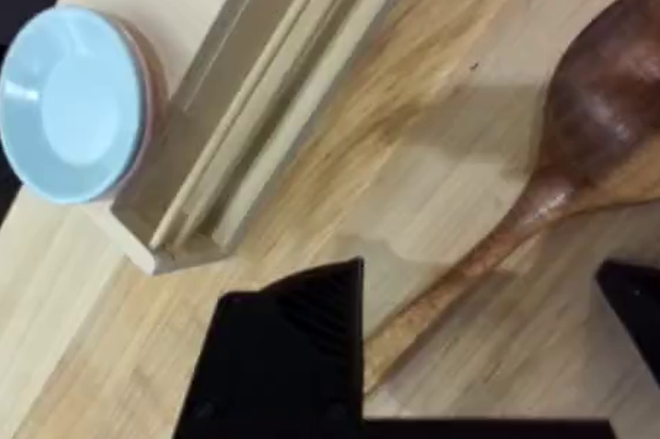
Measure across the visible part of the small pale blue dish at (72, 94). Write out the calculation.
True span: about 7.7 cm
Opposite edges: (71, 8), (71, 201)
Span in pixels = 201 - 8 = 193 px
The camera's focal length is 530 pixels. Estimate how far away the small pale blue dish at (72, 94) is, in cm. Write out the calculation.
Depth = focal length * true span / span in pixels = 530 * 7.7 / 193 = 21.1 cm
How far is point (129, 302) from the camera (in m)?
0.301
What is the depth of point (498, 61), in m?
0.218
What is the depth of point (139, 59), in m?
0.206
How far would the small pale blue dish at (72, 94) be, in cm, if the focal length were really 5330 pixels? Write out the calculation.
Depth = focal length * true span / span in pixels = 5330 * 7.7 / 193 = 212.6 cm
